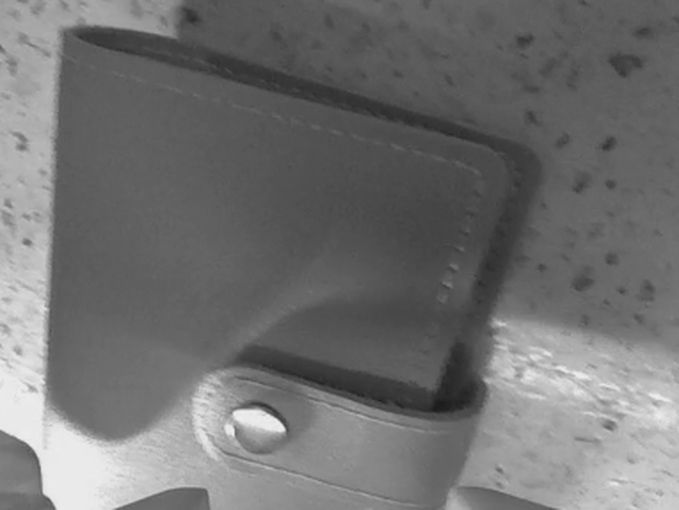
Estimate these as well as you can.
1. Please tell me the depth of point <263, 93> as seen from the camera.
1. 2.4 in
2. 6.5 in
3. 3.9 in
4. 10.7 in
3. 3.9 in
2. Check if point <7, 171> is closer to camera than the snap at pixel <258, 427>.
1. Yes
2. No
2. No
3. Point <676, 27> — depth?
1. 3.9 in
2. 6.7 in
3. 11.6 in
1. 3.9 in
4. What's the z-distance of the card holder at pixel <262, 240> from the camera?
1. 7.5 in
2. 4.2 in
2. 4.2 in
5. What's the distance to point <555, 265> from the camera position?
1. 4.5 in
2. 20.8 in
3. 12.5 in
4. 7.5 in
1. 4.5 in
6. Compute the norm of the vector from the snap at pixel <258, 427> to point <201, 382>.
0.5 in
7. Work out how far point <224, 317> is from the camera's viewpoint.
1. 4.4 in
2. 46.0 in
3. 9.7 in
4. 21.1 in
1. 4.4 in
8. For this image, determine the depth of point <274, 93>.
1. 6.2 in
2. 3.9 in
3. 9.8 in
2. 3.9 in
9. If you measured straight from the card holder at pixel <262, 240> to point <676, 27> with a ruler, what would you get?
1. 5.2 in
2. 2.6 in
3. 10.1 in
2. 2.6 in
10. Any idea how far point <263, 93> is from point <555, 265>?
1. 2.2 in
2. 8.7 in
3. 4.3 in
1. 2.2 in
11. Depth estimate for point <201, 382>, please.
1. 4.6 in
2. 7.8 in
1. 4.6 in
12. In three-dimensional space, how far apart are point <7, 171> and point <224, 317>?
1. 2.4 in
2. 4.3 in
1. 2.4 in
